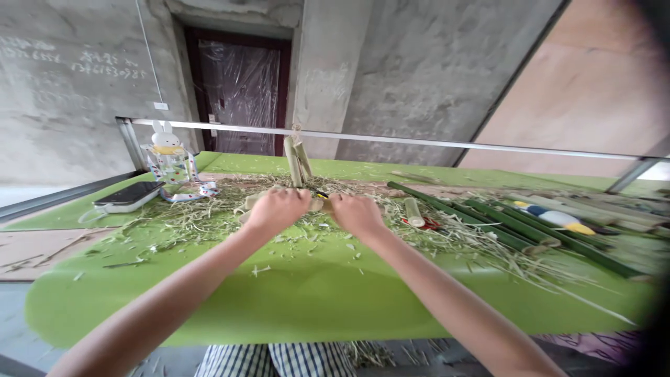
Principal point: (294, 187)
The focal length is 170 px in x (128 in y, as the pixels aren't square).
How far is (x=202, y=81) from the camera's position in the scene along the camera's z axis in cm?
169.2

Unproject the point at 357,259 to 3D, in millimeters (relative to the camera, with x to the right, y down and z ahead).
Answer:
(113, 171, 298)

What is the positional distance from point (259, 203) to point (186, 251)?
0.598 ft

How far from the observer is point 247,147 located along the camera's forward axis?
7.242ft

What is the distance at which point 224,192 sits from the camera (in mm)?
540

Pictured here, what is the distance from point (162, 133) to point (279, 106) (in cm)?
163.3

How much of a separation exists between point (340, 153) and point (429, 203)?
1.887m

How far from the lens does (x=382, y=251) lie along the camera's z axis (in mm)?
245

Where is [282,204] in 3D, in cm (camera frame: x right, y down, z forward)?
(-1.8, 3.3, 24.1)

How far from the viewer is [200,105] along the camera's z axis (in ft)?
5.919

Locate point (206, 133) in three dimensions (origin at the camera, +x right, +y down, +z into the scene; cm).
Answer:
(-108.0, -87.9, 203.3)

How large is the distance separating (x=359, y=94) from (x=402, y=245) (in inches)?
95.04

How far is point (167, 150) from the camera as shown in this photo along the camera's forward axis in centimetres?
53.7

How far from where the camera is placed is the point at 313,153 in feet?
5.803

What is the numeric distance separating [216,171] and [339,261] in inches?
29.08

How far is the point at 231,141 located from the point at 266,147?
471 mm

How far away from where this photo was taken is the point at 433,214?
0.524 metres

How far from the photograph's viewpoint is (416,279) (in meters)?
0.228
